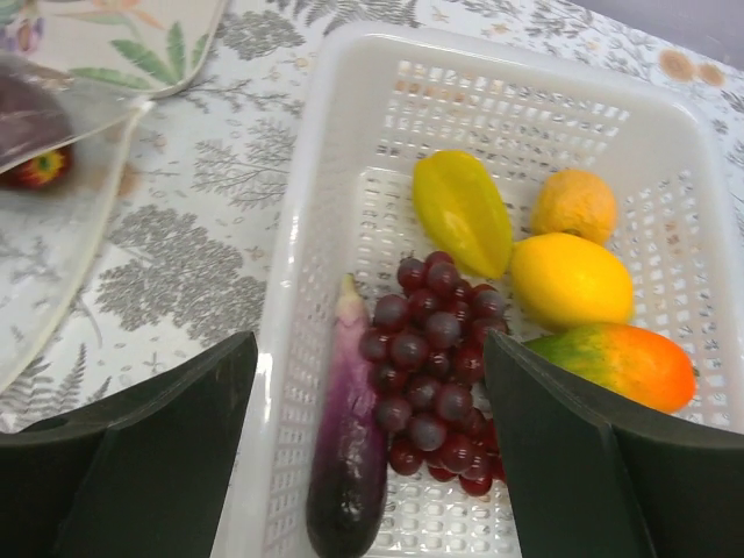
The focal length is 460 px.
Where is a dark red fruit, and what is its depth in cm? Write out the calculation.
Location: (407, 459)
Opposite edges: (392, 445), (416, 470)
Span in the image = √((416 − 392)² + (470 − 445)²) = 35 px
True span ≈ 1.9 cm
Depth = focal length × true span / span in the image = 460 × 1.9 / 35 = 25.0 cm
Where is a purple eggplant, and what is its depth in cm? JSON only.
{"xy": [344, 510], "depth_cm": 24.2}
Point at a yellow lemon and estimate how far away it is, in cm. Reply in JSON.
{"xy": [570, 281], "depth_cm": 28.6}
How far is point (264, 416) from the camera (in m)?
0.195
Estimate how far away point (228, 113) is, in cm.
35.7
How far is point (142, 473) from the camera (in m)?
0.078
